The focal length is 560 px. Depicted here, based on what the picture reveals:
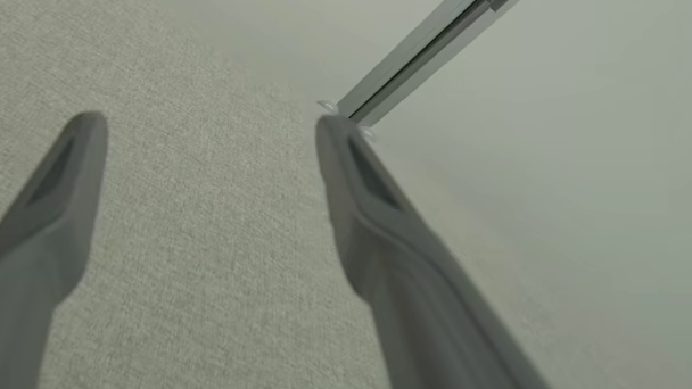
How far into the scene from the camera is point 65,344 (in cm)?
19.1

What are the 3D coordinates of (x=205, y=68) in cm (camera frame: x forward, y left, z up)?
(36.8, 9.5, 8.5)

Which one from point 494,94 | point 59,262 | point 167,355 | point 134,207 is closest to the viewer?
point 59,262

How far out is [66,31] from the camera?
0.28 metres

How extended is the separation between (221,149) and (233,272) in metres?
0.08

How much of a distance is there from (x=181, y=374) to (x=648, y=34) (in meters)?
0.73

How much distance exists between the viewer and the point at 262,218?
0.30 m

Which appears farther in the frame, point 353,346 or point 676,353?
point 676,353

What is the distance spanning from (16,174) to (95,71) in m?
0.09

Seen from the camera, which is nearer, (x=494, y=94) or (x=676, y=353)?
(x=494, y=94)

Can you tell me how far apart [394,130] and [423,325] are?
30.17 inches

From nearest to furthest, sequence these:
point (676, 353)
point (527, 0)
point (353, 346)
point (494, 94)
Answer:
point (353, 346) → point (527, 0) → point (494, 94) → point (676, 353)

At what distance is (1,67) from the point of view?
9.19 inches

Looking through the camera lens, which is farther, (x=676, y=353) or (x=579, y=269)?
(x=676, y=353)

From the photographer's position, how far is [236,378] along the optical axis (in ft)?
0.77

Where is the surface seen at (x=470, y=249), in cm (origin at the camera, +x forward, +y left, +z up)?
(46.9, -9.2, -4.0)

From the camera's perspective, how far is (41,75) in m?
0.25

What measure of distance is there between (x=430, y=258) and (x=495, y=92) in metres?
0.75

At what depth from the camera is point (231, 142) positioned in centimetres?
32.9

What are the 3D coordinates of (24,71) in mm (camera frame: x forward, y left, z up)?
(242, 154, 57)

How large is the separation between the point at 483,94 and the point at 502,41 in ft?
0.26

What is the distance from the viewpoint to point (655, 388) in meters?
0.55

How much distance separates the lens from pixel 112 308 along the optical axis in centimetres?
21.0
